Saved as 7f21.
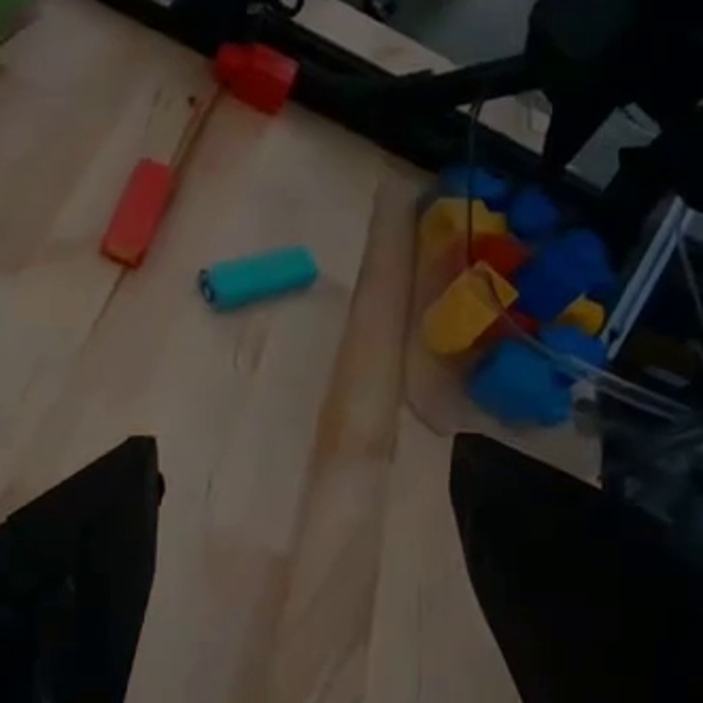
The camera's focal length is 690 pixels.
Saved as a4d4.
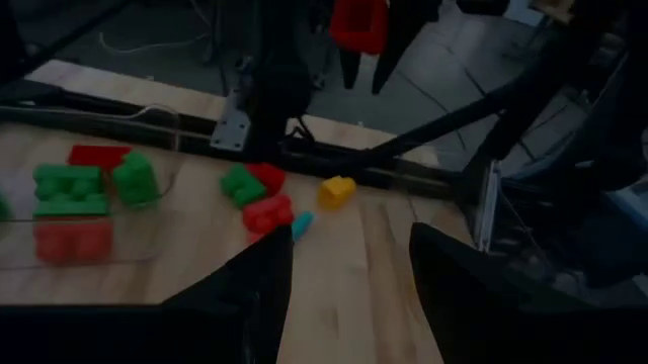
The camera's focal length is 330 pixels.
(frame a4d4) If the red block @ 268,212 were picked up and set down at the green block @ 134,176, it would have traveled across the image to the left.
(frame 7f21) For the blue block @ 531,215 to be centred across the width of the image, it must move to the left.
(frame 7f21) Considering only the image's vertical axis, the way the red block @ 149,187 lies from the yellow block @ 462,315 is up.
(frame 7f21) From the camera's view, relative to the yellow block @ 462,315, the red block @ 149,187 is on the left.
